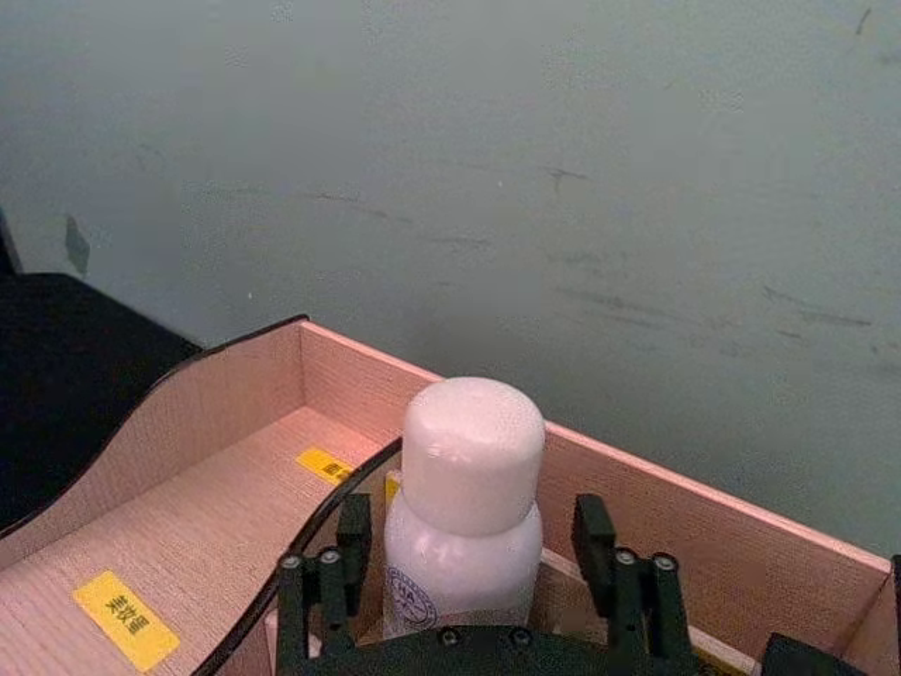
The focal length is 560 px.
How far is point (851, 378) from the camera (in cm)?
23.4
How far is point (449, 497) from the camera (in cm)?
13.1
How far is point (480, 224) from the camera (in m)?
0.32
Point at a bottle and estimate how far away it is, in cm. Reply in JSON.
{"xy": [465, 520], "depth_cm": 13.3}
